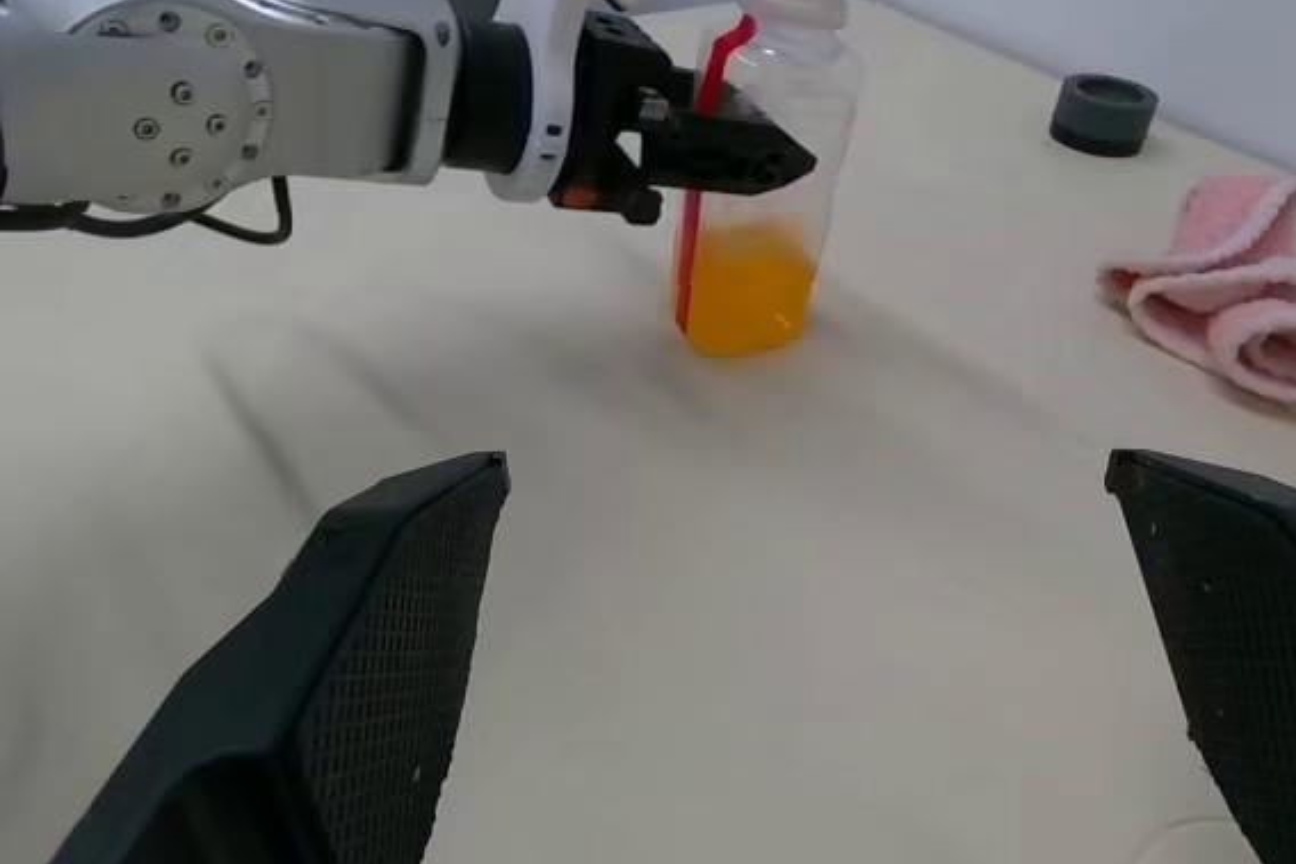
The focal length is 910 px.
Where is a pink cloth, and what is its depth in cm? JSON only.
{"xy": [1256, 297], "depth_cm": 41.5}
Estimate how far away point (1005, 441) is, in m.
0.368
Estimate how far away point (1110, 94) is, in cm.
62.8
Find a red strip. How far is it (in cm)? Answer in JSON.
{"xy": [708, 103], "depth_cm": 32.7}
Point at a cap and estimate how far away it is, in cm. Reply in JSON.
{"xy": [1103, 110], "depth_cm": 59.2}
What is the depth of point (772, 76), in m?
0.327
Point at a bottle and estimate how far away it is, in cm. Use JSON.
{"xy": [747, 251], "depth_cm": 36.8}
